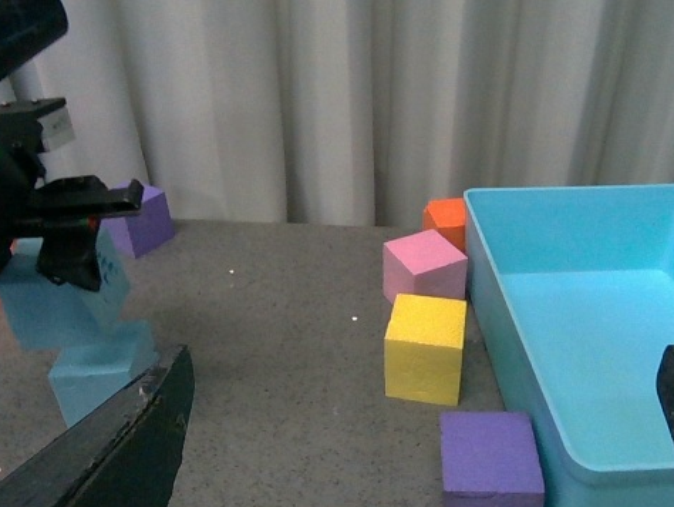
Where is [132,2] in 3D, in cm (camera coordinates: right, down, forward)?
(-22.1, -27.3, 61.5)

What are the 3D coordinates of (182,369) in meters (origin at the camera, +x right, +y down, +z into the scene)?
(-0.026, 0.019, 0.096)

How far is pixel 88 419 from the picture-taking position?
8.1cm

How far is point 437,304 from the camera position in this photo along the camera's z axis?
1.510 ft

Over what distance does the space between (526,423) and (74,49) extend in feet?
1.869

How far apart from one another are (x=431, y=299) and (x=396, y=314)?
0.112 feet

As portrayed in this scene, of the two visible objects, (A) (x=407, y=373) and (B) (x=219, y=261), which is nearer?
(A) (x=407, y=373)

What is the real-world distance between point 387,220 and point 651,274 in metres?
0.320

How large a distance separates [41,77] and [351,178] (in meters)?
0.358

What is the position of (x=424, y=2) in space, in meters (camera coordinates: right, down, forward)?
(0.094, -0.270, 0.592)

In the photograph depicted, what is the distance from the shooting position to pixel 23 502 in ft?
0.220

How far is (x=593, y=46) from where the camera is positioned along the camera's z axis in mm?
566

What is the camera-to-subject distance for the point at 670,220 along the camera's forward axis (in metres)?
0.562

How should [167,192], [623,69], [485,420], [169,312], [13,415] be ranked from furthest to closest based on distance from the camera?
[167,192], [623,69], [169,312], [13,415], [485,420]

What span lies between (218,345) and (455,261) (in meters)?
0.229

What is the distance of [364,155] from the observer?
2.175 feet

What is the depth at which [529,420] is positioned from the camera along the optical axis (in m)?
0.362

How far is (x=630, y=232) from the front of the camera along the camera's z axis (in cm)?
57.1

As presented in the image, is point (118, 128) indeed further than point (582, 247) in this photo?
Yes

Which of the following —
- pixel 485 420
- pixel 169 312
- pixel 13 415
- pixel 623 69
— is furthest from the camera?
pixel 623 69

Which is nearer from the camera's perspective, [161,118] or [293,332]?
[293,332]

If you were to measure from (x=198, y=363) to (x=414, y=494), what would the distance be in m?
0.221

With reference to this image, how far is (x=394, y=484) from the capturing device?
395mm
